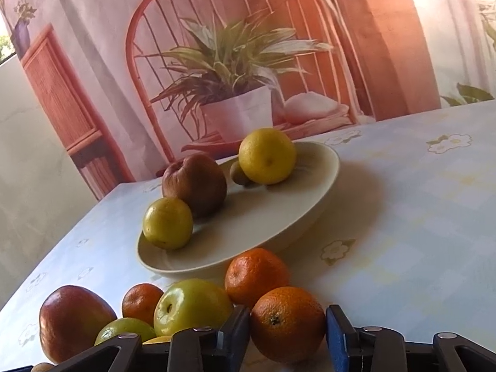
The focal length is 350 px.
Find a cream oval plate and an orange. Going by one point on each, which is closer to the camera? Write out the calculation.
Cream oval plate: at (269, 217), depth ≈ 28.6 cm
Orange: at (286, 319), depth ≈ 12.8 cm
Compare the depths: 12.8 < 28.6
Closer: orange
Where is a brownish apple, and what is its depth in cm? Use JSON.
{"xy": [194, 178], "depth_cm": 31.0}
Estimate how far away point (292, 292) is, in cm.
13.7
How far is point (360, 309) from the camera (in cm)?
18.0
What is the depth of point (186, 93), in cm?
56.1
